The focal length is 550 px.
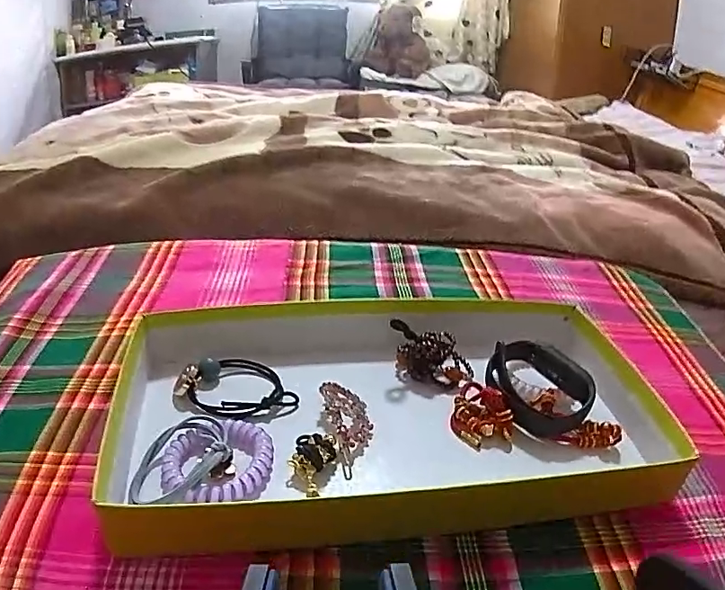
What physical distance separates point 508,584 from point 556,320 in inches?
7.86

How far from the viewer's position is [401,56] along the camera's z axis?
8.551 ft

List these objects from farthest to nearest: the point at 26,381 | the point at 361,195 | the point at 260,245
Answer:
the point at 361,195, the point at 260,245, the point at 26,381

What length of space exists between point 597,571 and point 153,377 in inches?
10.09

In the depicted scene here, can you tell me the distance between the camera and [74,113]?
2.379m

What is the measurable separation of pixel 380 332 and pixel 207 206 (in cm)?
50.8

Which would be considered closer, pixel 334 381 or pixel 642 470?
pixel 642 470

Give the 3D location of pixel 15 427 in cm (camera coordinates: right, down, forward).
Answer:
(-19.1, 6.3, 25.5)

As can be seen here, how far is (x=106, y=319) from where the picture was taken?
36.2 centimetres

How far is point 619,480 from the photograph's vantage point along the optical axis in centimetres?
22.2

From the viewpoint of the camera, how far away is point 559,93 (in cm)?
213.3

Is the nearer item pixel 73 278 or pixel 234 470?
pixel 234 470

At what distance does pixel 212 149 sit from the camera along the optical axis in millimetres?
943

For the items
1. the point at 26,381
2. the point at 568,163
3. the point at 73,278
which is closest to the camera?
the point at 26,381

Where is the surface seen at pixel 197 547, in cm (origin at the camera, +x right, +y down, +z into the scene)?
(-6.5, 9.7, 19.3)

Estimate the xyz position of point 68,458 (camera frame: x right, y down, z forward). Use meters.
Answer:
(-0.147, 0.075, 0.239)

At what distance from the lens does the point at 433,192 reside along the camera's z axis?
0.866 metres

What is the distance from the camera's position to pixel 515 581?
0.199 m

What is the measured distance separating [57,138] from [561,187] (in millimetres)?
978

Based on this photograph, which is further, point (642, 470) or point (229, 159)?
point (229, 159)

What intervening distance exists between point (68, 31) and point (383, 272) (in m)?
2.725

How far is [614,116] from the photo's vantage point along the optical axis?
1833 mm
